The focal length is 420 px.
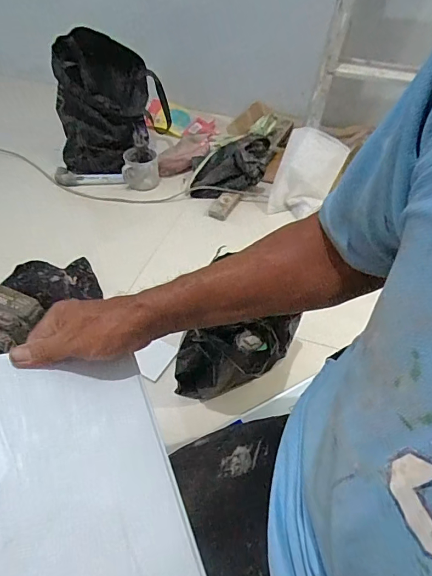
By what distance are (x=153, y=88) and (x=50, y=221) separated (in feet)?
2.050

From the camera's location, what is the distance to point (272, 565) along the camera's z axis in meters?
0.403

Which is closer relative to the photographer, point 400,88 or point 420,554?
point 420,554

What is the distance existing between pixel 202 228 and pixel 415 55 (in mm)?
890

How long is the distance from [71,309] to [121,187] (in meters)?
0.953

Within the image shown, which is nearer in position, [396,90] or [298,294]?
[298,294]

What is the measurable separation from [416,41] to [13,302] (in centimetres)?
138.7

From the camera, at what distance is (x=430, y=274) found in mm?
214

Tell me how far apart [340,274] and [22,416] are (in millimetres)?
339

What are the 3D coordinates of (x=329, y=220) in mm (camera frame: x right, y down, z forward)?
(109, -64, 408)

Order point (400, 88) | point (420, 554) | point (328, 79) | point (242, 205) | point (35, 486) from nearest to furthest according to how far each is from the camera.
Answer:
point (420, 554)
point (35, 486)
point (328, 79)
point (242, 205)
point (400, 88)

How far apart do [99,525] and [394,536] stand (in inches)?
10.50

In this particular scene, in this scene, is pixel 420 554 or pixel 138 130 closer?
pixel 420 554

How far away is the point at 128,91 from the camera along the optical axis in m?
1.309

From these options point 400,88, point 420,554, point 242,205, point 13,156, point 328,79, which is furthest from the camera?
point 400,88

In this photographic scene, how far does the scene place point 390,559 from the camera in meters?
0.240

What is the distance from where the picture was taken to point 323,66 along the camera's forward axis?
1118mm

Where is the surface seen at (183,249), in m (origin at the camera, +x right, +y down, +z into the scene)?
(-0.092, -0.107, 1.200)

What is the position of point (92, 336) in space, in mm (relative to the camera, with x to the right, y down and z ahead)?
(-119, 48, 403)

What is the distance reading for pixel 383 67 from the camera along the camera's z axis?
1136 millimetres

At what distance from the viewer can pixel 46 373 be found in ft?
1.394

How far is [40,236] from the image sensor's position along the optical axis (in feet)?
3.985

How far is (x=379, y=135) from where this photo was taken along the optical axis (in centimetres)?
33.0
